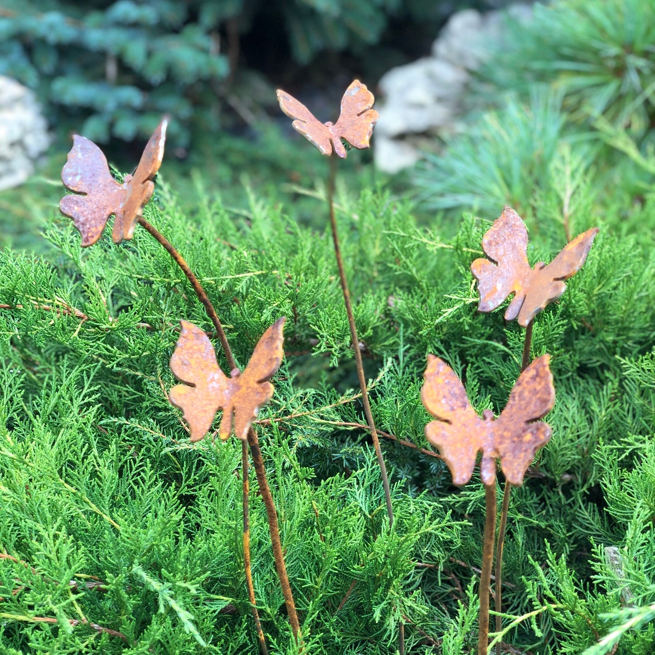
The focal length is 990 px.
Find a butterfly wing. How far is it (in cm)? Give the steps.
Pixel: (522, 418)
Endpoints: (508, 481), (544, 355)
Apparent span = √((544 - 508)² + (481 - 355)²) = 131 px
Actual span ≈ 7.0 cm
Depth = focal length × actual span / apparent span = 990 × 7.0 / 131 = 52.9 cm
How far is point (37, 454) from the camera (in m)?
0.639
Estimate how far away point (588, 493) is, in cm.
75.8
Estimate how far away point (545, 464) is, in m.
0.744
